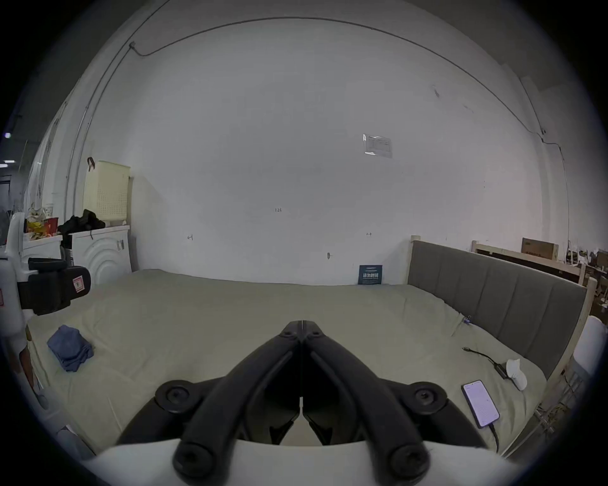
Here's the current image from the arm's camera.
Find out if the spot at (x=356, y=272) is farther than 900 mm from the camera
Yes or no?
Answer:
yes
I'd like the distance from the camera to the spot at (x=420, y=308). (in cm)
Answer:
71
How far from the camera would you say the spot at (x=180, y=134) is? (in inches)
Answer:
40
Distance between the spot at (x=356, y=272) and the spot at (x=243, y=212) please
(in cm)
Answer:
86
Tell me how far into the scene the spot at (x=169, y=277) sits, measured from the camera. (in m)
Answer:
0.99
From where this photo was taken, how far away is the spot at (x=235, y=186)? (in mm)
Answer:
1095
